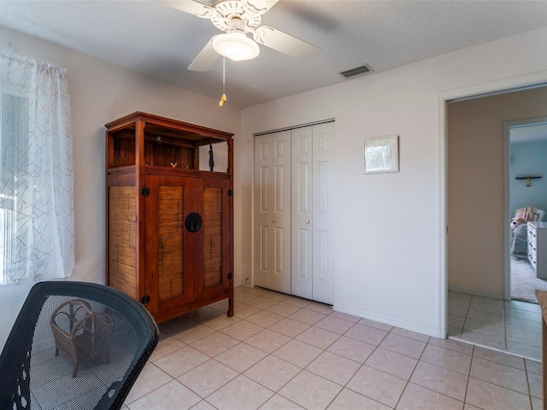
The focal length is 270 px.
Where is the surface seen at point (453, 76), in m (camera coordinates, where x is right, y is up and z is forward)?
(1.52, 1.09, 2.27)

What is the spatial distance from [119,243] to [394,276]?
2482 millimetres

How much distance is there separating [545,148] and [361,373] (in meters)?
5.26

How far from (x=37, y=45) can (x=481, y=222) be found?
188 inches

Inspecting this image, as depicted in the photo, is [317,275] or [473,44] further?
[317,275]

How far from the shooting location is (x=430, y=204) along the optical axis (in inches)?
93.7

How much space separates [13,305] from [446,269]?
3439 mm

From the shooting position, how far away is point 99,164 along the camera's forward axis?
2510mm

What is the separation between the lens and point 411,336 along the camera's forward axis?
2.39m

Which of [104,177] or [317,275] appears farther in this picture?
[317,275]

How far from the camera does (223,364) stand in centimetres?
203

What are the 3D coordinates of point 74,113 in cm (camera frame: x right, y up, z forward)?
(-165, 77, 234)

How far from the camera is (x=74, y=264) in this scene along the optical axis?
90.0 inches

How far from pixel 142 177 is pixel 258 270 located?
2158mm

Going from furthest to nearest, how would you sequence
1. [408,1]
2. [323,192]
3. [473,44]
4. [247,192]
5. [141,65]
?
[247,192]
[323,192]
[141,65]
[473,44]
[408,1]

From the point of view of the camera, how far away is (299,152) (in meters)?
3.34

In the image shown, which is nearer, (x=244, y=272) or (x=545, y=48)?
(x=545, y=48)

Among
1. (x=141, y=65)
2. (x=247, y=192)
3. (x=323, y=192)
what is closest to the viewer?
(x=141, y=65)

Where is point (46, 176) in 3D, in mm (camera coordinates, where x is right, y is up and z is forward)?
(-1691, 212, 2104)

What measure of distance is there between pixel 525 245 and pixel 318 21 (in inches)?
234

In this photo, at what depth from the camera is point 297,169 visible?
3372 millimetres

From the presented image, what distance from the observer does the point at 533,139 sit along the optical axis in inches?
174

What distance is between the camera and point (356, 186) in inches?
111
